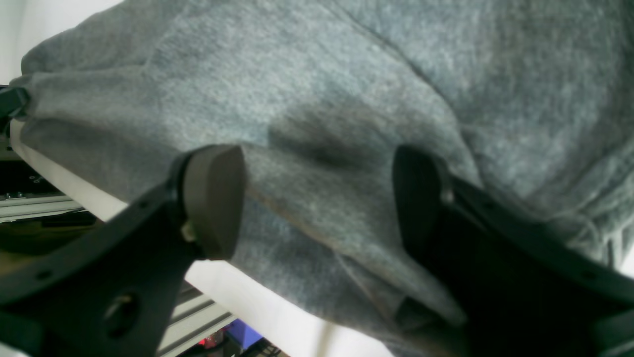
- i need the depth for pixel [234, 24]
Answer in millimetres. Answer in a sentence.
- The camera is 126 millimetres from pixel [234, 24].
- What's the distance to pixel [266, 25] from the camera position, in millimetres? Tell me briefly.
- Estimated at 125 millimetres.
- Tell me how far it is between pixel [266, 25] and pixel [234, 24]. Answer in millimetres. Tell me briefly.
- Best guess: 15 millimetres.
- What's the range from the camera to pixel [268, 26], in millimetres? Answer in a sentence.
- The depth is 124 millimetres.
